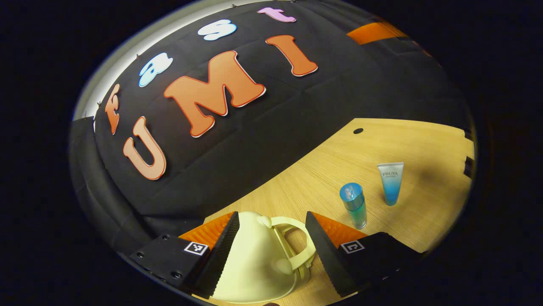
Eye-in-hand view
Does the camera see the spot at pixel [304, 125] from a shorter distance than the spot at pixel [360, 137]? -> no
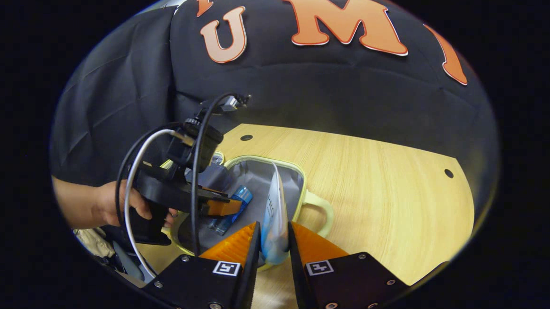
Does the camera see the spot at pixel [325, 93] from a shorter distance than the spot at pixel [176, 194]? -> no
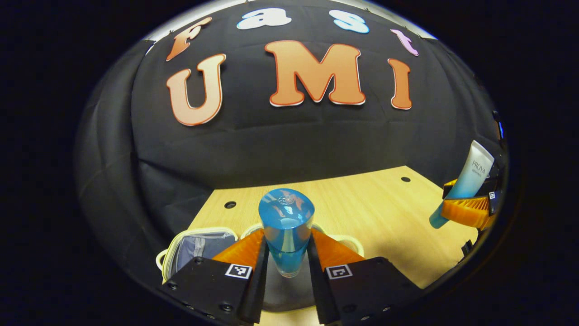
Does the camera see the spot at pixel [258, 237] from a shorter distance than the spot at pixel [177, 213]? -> yes
